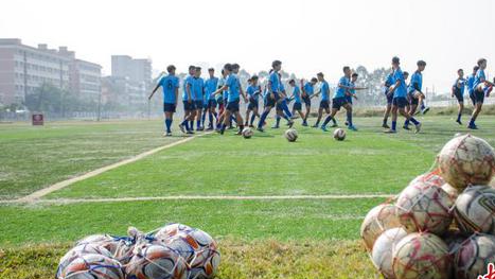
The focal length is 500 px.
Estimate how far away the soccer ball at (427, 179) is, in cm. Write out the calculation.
Edges: (410, 181), (445, 182)
Physical size ≈ 30.9 cm
Size in pixels = sqrt((445 - 410)^2 + (182 - 181)^2) = 35 px
Depth = focal length * physical size / size in pixels = 500 * 30.9 / 35 = 441.4 cm
